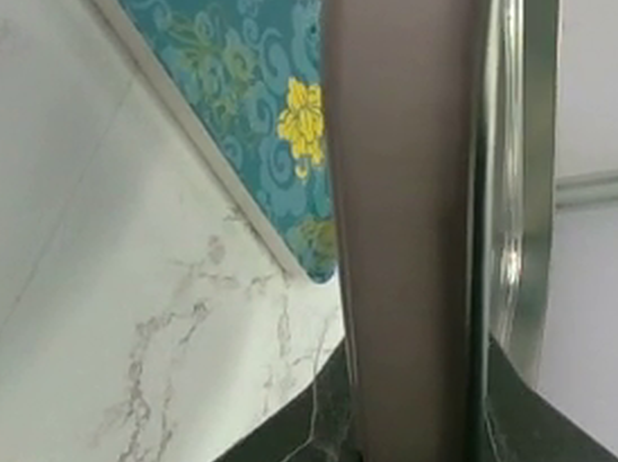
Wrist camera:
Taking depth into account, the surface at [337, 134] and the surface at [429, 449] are 33 mm apart.
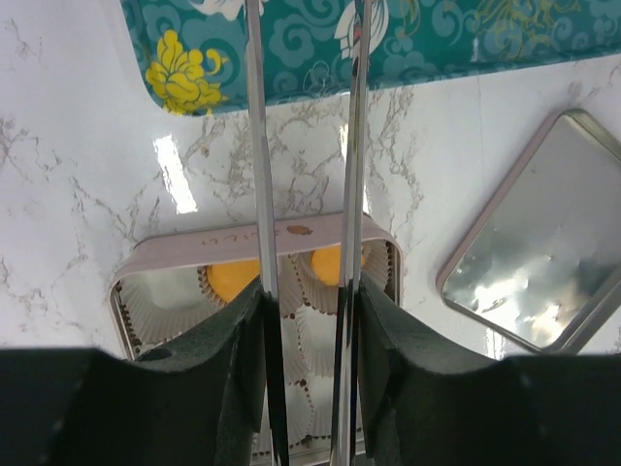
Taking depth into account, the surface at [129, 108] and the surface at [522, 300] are 356 mm apart.
